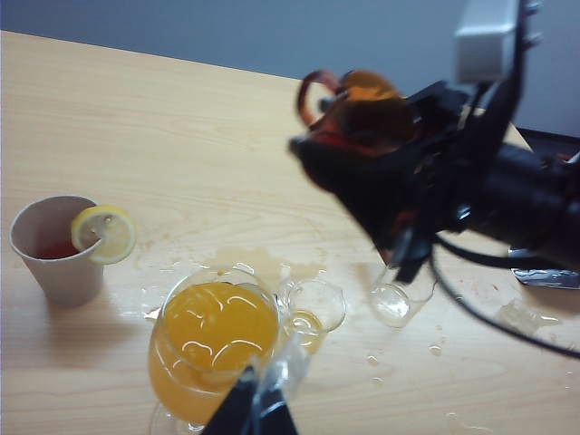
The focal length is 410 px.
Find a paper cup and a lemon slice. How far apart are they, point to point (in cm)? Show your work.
Paper cup: at (69, 278), depth: about 36.2 cm
Lemon slice: at (107, 224), depth: about 35.9 cm
Gap across the image: about 5.9 cm
Depth gap = 36.2 - 35.9 = 0.3 cm
Straight-line distance = sqrt(gap across the image^2 + depth gap^2) = sqrt(5.9^2 + 0.3^2) = 5.9 cm
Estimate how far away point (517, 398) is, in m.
0.466
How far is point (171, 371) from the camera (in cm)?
21.8
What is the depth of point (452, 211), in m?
0.230
